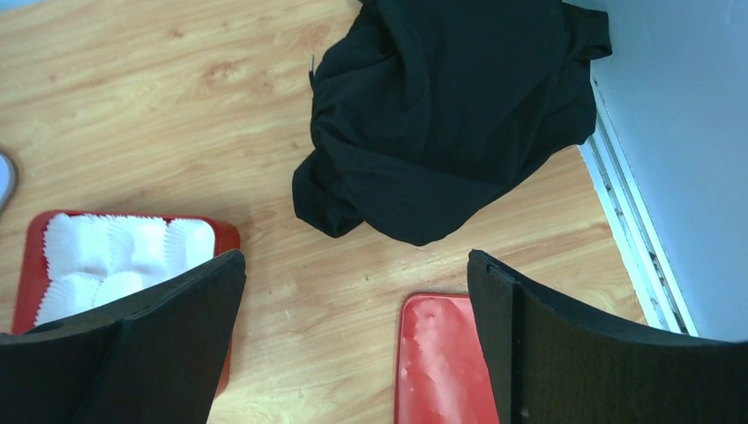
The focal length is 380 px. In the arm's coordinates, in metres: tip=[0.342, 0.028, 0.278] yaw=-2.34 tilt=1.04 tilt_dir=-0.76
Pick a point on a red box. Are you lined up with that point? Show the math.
Red box: at (34, 280)
Going straight down, the gripper lands at: (371, 269)
Gap right in the picture ~ -0.328 m
Gap up in the picture ~ -0.013 m
Picture right, in the arm's axes = (cos(yaw), sin(yaw)) = (cos(-2.34), sin(-2.34)) = (-0.696, -0.718)
Picture up, in the arm's axes = (-sin(yaw), cos(yaw)) = (0.718, -0.696)
Move = gap right * picture right + gap up * picture up = -0.328 * (-0.696, -0.718) + (-0.013) * (0.718, -0.696) = (0.219, 0.245) m
Target = tip + move = (0.342, 0.028) + (0.219, 0.245) = (0.561, 0.273) m
Length of the move = sqrt(0.219**2 + 0.245**2) = 0.329 m
Lined up (within 0.02 m)? 0.329 >= 0.02, so no
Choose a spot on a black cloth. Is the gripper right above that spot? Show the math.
Black cloth: at (452, 99)
Going straight down, the gripper lands at: (371, 269)
Gap right in the picture ~ 0.083 m
Gap up in the picture ~ 0.168 m
Picture right, in the arm's axes = (cos(yaw), sin(yaw)) = (cos(-2.34), sin(-2.34)) = (-0.696, -0.718)
Picture up, in the arm's axes = (-sin(yaw), cos(yaw)) = (0.718, -0.696)
Move = gap right * picture right + gap up * picture up = 0.083 * (-0.696, -0.718) + 0.168 * (0.718, -0.696) = (0.063, -0.177) m
Target = tip + move = (0.342, 0.028) + (0.063, -0.177) = (0.405, -0.149) m
Length of the move = sqrt(0.063**2 + (-0.177)**2) = 0.188 m
Lined up (within 0.02 m)? 0.188 >= 0.02, so no
